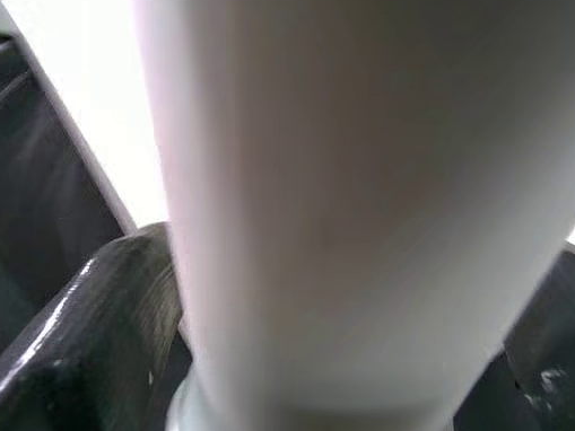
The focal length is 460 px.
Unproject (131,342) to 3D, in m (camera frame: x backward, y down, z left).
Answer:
(-0.066, 0.018, 0.022)

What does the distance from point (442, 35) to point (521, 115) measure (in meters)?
0.01

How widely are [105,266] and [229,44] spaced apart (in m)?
0.04

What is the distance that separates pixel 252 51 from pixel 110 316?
4.0 centimetres

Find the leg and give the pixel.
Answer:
(355, 155)

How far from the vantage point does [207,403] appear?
73 millimetres

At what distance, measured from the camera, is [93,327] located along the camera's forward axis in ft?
0.20

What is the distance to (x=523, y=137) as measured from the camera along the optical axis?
0.05 m

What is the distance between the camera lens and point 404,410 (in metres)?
0.07

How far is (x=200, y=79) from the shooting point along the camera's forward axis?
6.0cm

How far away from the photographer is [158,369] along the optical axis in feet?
0.24

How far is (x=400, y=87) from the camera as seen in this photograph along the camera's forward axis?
5.2 centimetres

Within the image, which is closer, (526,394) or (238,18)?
(238,18)

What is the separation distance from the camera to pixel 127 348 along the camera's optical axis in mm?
65

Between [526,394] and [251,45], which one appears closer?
[251,45]

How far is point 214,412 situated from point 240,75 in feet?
0.17

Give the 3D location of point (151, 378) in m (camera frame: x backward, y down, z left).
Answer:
(-0.071, 0.024, 0.020)
